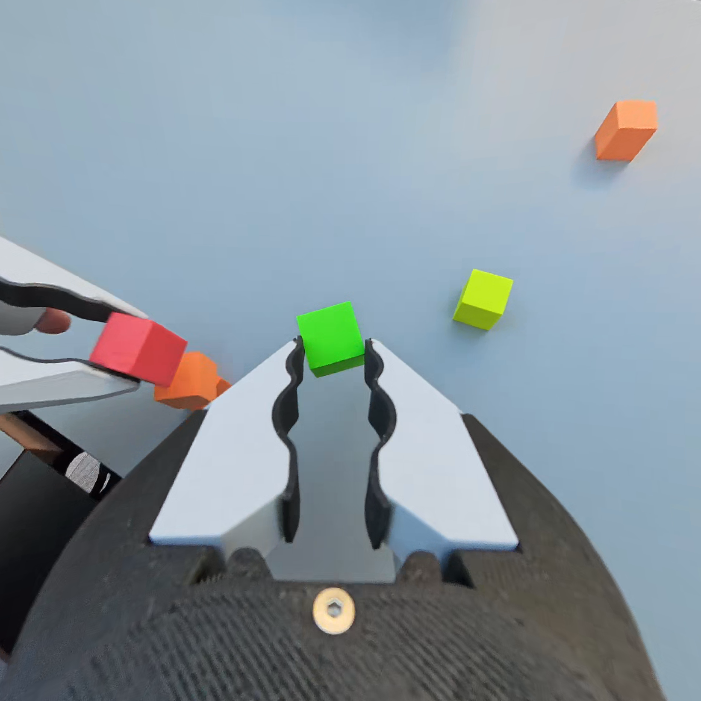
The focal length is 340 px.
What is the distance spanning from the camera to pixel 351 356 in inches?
5.83

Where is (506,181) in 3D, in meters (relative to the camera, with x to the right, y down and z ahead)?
(0.120, -0.129, 0.283)

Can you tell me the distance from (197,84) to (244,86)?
4.6 cm

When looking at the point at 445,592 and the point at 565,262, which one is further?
the point at 565,262

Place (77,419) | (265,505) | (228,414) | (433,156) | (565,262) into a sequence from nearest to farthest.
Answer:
(265,505), (228,414), (77,419), (565,262), (433,156)

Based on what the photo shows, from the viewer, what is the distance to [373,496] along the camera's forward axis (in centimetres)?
7.3

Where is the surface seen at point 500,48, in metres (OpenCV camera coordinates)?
(0.132, -0.265, 0.332)

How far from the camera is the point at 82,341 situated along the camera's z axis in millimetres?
250

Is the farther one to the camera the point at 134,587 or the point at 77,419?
the point at 77,419

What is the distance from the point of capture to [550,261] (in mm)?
257

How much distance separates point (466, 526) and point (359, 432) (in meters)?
0.158

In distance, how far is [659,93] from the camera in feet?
0.998

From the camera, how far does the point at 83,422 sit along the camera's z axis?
0.229 m

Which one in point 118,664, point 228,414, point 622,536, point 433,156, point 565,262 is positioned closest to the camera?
point 118,664

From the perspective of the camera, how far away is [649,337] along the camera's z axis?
234mm

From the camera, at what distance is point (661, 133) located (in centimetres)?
29.0

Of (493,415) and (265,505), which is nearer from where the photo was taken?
(265,505)

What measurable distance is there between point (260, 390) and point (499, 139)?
0.305 meters

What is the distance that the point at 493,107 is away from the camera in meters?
0.309

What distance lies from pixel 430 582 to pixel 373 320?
201 millimetres

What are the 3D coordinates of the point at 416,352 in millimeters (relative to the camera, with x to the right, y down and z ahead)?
(44, 4, 237)

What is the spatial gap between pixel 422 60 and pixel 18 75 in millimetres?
402

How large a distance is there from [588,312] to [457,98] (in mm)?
214
